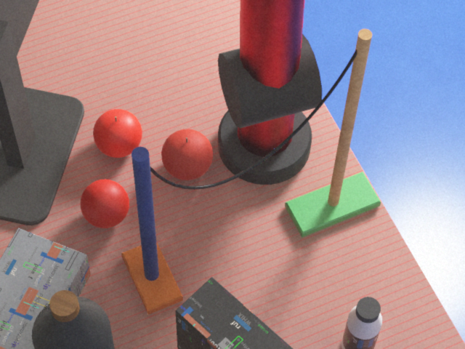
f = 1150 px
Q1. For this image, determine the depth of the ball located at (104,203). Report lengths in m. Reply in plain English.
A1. Its depth is about 1.56 m.

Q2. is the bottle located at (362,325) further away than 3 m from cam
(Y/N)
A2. N

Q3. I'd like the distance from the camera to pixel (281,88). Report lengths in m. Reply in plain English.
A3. Approximately 1.50 m.

